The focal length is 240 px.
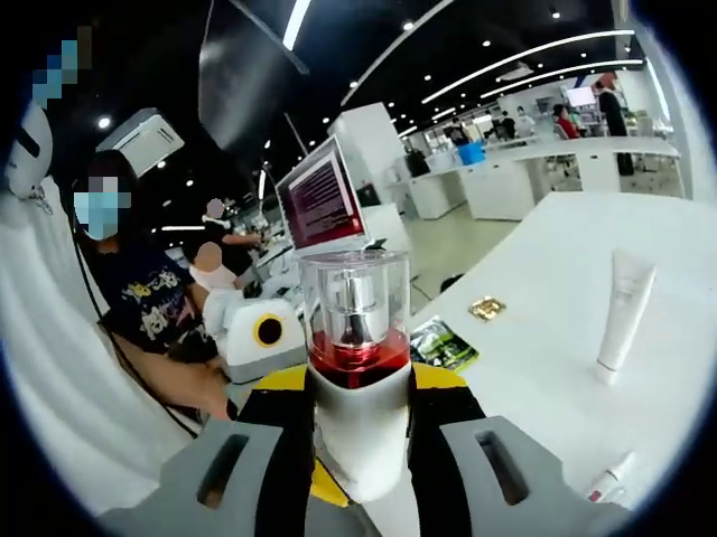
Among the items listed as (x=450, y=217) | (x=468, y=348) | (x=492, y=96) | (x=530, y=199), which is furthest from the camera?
(x=492, y=96)

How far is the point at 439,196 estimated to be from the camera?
3557 mm

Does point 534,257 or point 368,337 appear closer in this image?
point 368,337

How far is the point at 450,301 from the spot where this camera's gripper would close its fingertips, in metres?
0.427

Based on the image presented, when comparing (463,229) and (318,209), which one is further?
(463,229)

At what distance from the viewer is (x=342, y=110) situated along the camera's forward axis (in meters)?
4.126

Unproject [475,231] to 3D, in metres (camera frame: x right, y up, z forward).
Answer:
(1.401, 0.407, 2.639)

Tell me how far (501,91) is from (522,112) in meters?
0.801

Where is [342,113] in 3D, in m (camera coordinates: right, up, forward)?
(-0.370, 3.047, 4.085)

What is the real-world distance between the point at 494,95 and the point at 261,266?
249.44 inches

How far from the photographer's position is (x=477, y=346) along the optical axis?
0.356m

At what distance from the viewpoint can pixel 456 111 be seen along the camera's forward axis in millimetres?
4845

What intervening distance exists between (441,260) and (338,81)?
321.1 centimetres

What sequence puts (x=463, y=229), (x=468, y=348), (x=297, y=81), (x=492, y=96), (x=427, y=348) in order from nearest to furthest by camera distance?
(x=297, y=81), (x=468, y=348), (x=427, y=348), (x=463, y=229), (x=492, y=96)

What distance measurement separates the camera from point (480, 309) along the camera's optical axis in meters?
0.436

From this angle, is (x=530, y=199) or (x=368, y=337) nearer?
(x=368, y=337)

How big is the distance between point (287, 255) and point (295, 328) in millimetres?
1272

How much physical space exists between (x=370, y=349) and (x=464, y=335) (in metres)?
0.381

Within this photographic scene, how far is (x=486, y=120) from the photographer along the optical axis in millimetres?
4345

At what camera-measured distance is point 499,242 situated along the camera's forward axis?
2.149m

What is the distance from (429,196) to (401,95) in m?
2.742

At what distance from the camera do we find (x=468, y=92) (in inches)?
174.78

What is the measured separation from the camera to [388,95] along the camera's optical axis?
4.045 meters

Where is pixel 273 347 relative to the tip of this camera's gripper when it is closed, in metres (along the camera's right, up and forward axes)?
(-0.082, -0.012, 0.048)

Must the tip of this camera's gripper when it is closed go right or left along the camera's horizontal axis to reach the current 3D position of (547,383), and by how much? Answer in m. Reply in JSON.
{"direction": "right", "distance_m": 0.247}

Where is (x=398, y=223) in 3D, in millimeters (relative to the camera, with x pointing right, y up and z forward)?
(334, 366, 2071)

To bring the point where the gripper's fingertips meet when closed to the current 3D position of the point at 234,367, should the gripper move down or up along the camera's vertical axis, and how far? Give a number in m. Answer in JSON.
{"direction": "down", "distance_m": 0.026}
